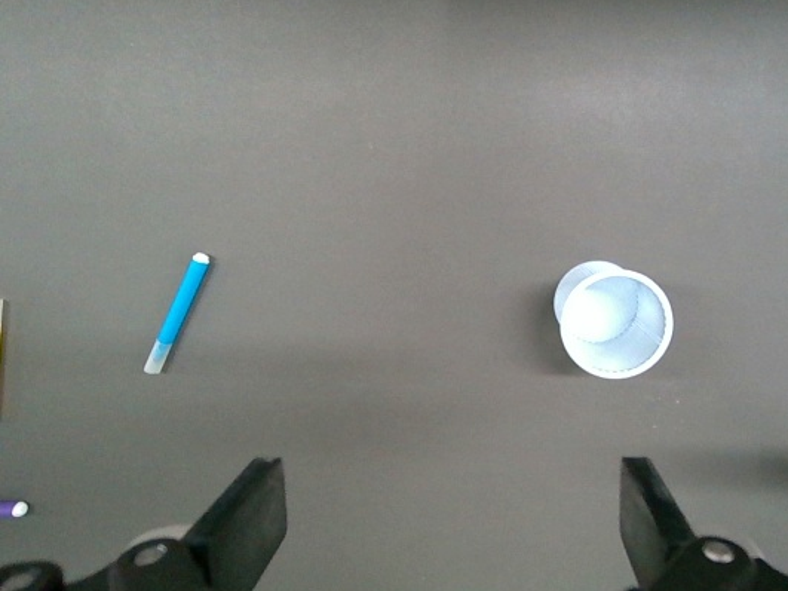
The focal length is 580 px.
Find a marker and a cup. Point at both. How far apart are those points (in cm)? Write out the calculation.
Marker: at (199, 265), depth ≈ 54.7 cm
Cup: at (615, 314), depth ≈ 53.7 cm
Offset in the image plane ≈ 39.7 cm
Depth offset = 54.7 − 53.7 = 1.0 cm
Total distance = √(offset in the image plane² + depth offset²) = √(39.7² + 1.0²) = 39.7 cm
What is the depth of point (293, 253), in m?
0.555
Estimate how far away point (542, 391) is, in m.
0.568
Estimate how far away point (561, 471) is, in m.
0.579
